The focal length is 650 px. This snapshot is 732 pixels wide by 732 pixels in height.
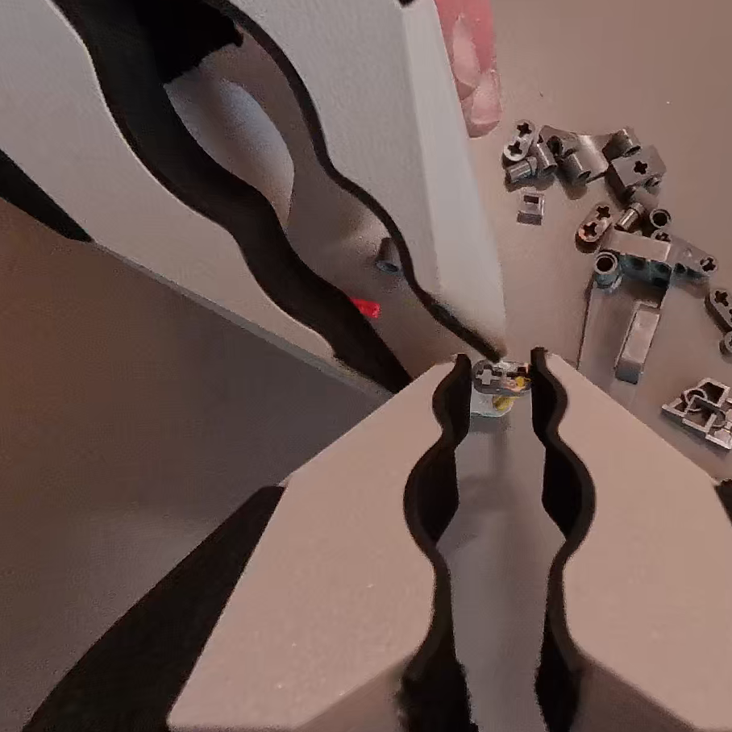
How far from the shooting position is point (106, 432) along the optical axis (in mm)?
198

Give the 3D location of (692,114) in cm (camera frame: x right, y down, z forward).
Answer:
(11.2, -8.5, 21.0)

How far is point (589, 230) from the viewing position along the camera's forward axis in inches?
7.90

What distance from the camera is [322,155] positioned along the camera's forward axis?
10.9 centimetres

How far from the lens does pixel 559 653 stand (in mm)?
67

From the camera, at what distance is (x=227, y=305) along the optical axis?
0.416 ft

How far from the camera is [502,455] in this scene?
0.186 m

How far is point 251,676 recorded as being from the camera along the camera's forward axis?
0.226ft

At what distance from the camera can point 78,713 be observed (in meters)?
0.069

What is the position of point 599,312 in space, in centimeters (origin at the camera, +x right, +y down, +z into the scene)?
(7.4, -1.6, 19.2)

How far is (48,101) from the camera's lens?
0.374 ft

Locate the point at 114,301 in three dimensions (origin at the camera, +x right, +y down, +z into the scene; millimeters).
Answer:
(-67, -17, 208)

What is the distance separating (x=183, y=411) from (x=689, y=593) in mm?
156
